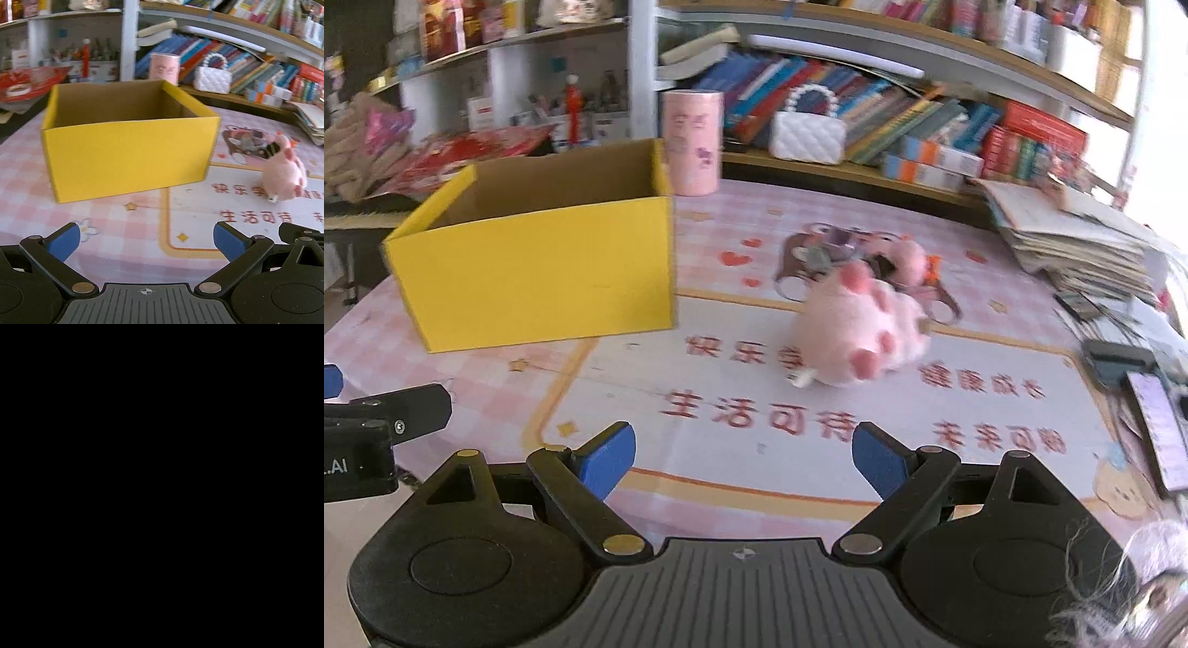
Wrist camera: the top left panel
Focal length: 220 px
What's the distance to the pink checked table at (10, 192) from the camera position? Round it. Write numbers in words.
Twenty-eight centimetres
Looking at this photo, is the pink plush toy at (285, 174) or the spot at pixel (170, 81) farther from where the picture was taken?
The spot at pixel (170, 81)
Could you work out the distance between the spot at pixel (195, 40) and the pink checked table at (10, 192)? Round it. Write numbers in words.
Seventy-two centimetres
The spot at pixel (133, 2) is how far from the pink plush toy at (285, 174)? Round it. Write numbers in words.
Sixty-three centimetres
Work out which of the spot at pixel (133, 2) and the open yellow cardboard box at (126, 157) is closer to the camera.
The open yellow cardboard box at (126, 157)
